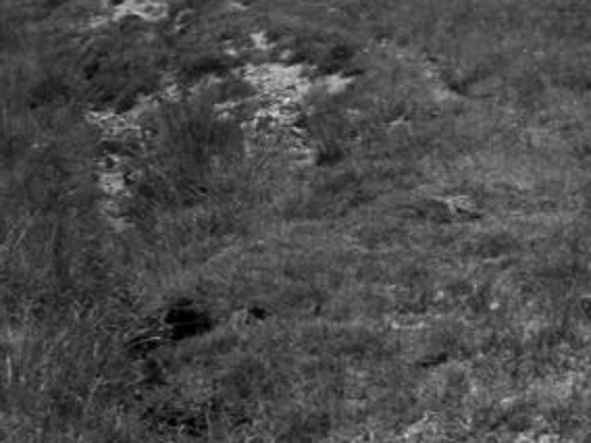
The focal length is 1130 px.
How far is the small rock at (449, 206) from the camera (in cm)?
701.2
